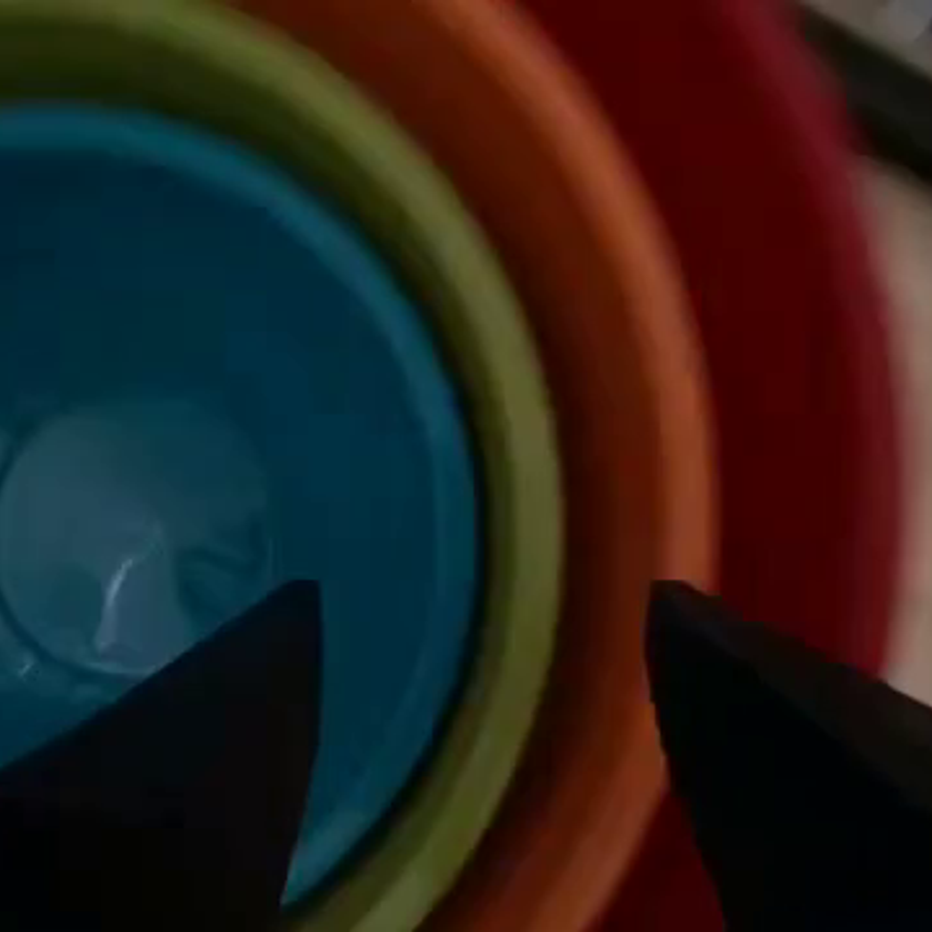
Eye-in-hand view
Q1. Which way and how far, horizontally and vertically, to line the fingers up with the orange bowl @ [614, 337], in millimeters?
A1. Approximately 23 millimetres right and 28 millimetres up.

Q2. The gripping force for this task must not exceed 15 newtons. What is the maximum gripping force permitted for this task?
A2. The maximum permitted gripping force is 15 newtons.

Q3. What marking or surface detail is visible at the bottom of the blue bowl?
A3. The bottom shows a circular outline with a glossy, pale highlight.

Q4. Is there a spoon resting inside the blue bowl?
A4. No, there is not.

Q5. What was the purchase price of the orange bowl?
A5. The photo cannot show this.

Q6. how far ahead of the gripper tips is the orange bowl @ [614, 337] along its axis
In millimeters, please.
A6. Approximately 36 millimetres.

